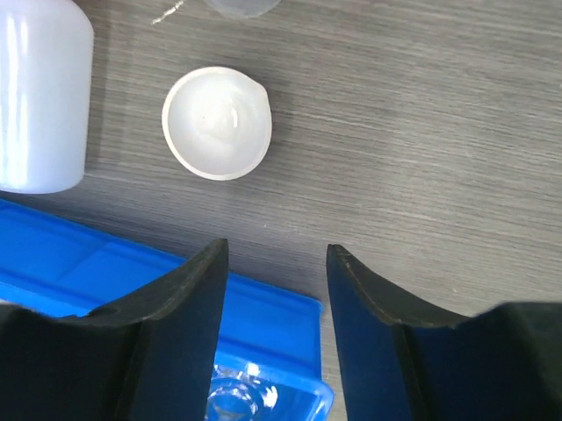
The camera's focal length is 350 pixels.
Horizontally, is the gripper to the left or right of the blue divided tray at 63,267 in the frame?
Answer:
right
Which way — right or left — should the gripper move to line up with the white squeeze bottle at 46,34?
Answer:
left
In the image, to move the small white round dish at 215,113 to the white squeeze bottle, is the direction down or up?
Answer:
up
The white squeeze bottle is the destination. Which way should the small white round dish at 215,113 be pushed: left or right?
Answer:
left
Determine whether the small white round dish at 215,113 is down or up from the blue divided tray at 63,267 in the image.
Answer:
up
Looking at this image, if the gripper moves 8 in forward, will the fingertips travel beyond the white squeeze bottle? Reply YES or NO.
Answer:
YES
